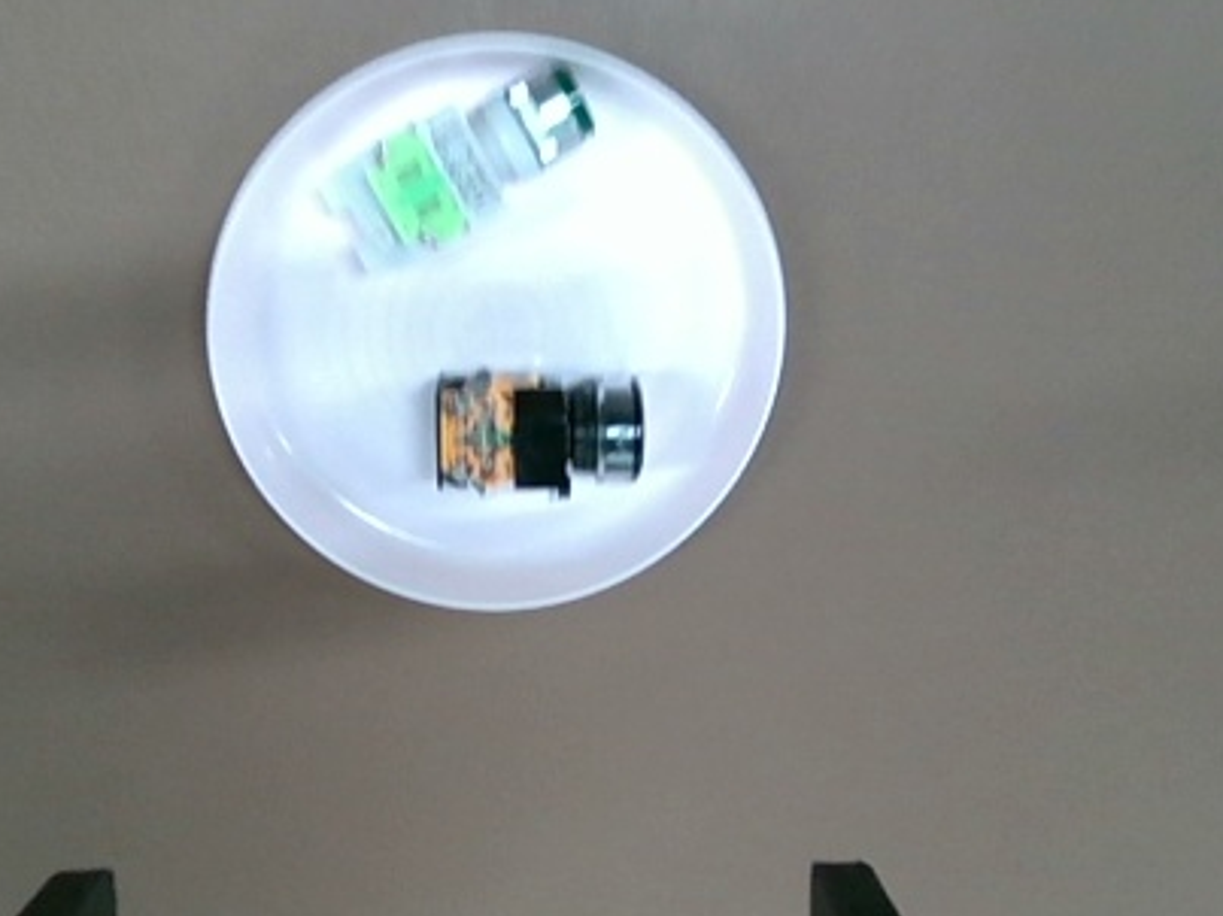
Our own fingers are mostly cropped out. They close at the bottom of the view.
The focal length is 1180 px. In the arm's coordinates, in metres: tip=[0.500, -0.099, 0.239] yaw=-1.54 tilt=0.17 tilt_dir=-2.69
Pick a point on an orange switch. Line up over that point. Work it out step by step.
Orange switch: pixel (535, 435)
Where the gripper would land: (450, 464)
Gap right in the image ≈ 0.027 m
Gap up in the image ≈ 0.009 m
Image right, in the arm's axes = (cos(yaw), sin(yaw)) = (cos(-1.54), sin(-1.54)) = (0.031, -1.000)
Image up, in the arm's axes = (-sin(yaw), cos(yaw)) = (1.000, 0.031)
Move = gap right * image right + gap up * image up = 0.027 * (0.031, -1.000) + 0.009 * (1.000, 0.031) = (0.010, -0.027) m
Goal = tip + move = (0.500, -0.099) + (0.010, -0.027) = (0.510, -0.126) m
Length of the move = sqrt(0.010^2 + (-0.027)^2) = 0.029 m
Lined up to begin with (within 0.02 m)? 0.029 >= 0.02, so no
